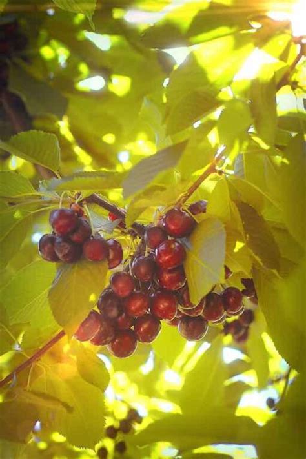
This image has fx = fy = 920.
Can you tell how far pixel 291,276 is from the camera in millimeters?
Estimated at 677 mm.

Estimate the camera's range to the green leaf at 76,398. Measure in millimeters.
I'd estimate 732 mm.

For the log: distance between the cherry cluster at 77,240 and the ripe cherry at 114,253 in millimeters?
About 32 mm.

Guess how far the red cherry at 170,254 is from the lens. Measure in millimeters.
About 646 mm from the camera.

How distant is the red cherry at 170,254 from the green leaf at 76,398 in millimeters?
Just about 163 mm.

What depth would a depth sensor at the camera report for the ripe cherry at 114,253 in millimeters?
Depth: 677 mm.

Looking at this photo, what's the depth of the cherry cluster at 77,240 in millimeters?
That's 663 mm.

distance from camera to pixel 285,96 in millimeters?
Its depth is about 708 mm.

